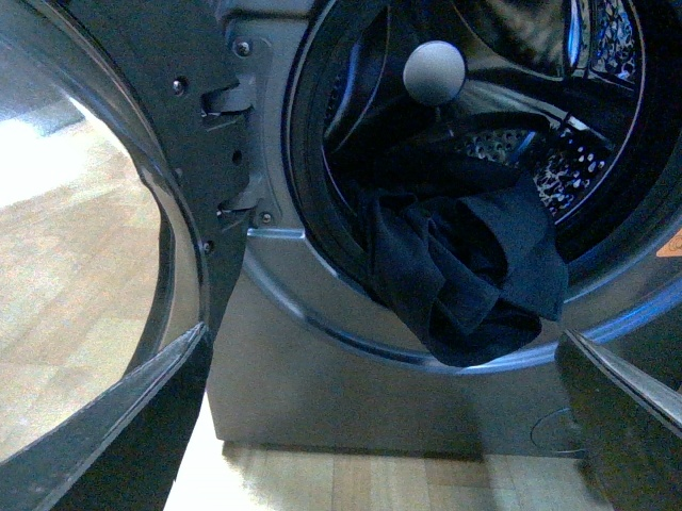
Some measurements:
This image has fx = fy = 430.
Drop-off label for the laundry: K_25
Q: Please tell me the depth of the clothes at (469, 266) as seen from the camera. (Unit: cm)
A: 41.4
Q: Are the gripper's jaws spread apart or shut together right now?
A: Open, spread apart
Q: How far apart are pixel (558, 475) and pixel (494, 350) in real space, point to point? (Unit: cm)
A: 35.2
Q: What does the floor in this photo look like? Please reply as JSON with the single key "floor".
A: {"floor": "light wood-look planks"}
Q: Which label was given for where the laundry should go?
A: K_25
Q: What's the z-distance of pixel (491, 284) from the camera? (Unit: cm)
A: 39.8
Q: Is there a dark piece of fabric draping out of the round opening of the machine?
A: Yes, a dark piece of fabric is draping out of the round opening.
